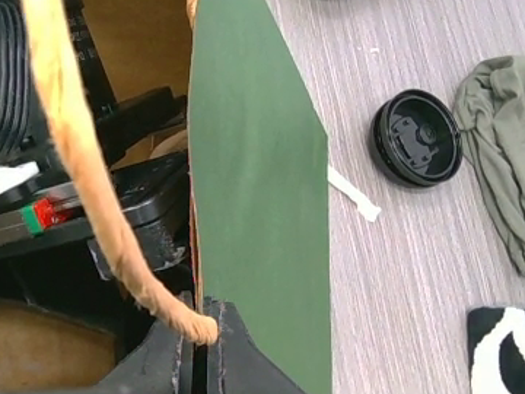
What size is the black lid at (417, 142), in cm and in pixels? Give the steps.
Actual size ≈ 8.9 cm
Opposite edges: (387, 102), (445, 180)
Apparent size = sqrt((445 - 387)^2 + (180 - 102)^2) = 97 px
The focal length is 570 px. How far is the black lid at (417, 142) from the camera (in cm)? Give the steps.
Depth = focal length * actual size / apparent size = 570 * 8.9 / 97 = 52.3 cm
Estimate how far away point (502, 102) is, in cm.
56.7
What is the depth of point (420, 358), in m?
0.48
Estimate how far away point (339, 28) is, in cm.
56.8
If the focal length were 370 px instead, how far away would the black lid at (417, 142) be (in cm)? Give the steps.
Depth = focal length * actual size / apparent size = 370 * 8.9 / 97 = 33.9 cm
